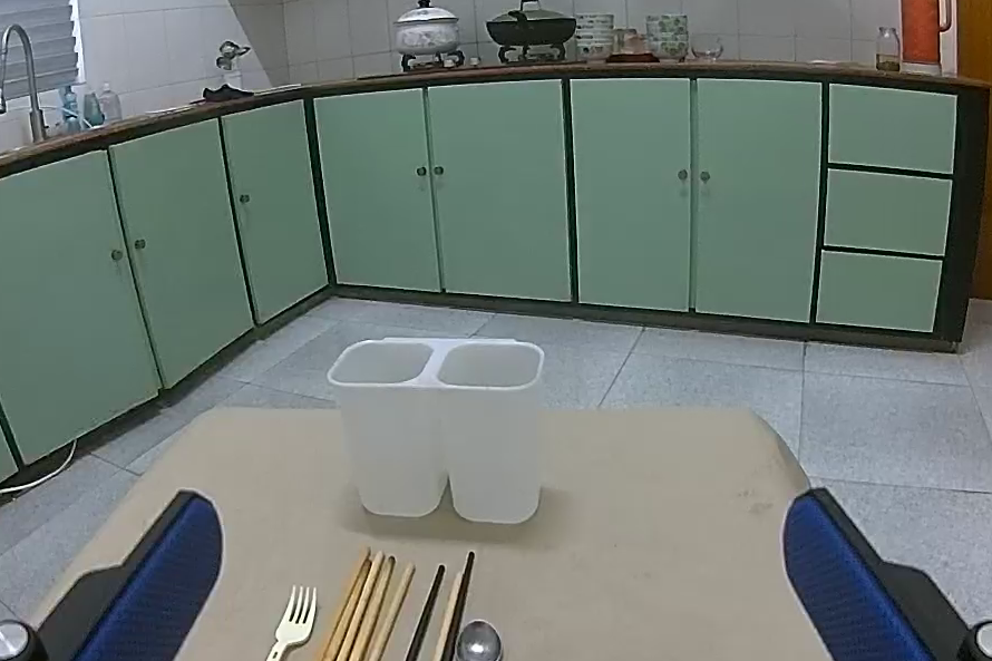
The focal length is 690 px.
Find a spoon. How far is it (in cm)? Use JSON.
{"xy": [479, 643], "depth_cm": 38.8}
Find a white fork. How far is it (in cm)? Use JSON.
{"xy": [300, 613], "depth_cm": 42.1}
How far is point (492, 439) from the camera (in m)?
0.471
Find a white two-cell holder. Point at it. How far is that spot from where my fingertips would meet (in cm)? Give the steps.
Where the fingertips would meet: at (512, 498), depth ≈ 12.9 cm
White two-cell holder: at (430, 412), depth ≈ 47.2 cm
Ahead = object depth - fingertip depth = 47.2 - 12.9 = 34.3 cm
Right of the fingertips ≈ -5.4 cm
Down from the fingertips ≈ 3.5 cm
Distance = √(ahead² + right² + down²) = √(34.3² + (-5.4)² + 3.5²) = 34.9 cm
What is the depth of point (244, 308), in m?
2.051
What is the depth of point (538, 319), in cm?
217.2
